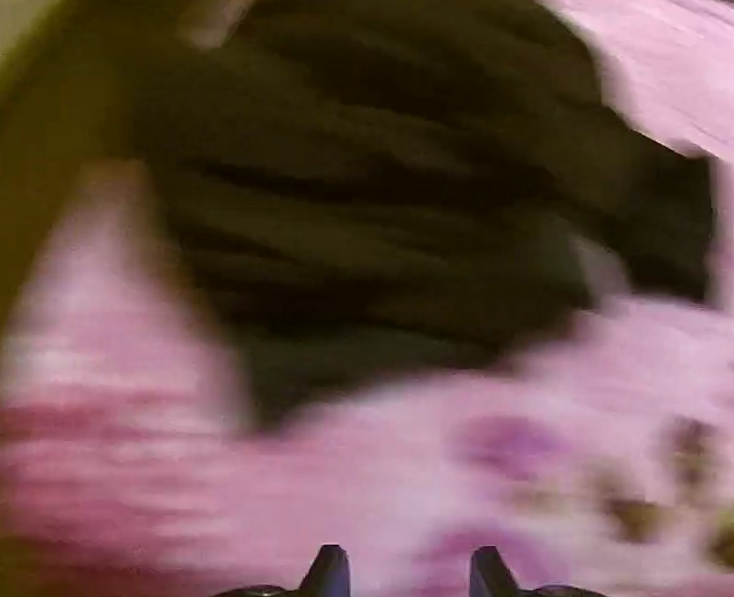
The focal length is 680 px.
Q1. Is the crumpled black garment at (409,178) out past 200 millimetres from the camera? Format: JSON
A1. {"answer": true}

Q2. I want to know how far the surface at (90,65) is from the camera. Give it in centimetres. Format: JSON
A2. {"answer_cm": 149.7}

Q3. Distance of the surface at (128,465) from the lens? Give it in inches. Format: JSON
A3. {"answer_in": 14.3}

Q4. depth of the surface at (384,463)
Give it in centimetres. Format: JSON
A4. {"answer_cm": 36.3}

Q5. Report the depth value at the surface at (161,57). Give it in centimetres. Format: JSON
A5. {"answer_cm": 44.1}

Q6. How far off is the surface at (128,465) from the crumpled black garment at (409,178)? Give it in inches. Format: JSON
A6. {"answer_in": 9.3}

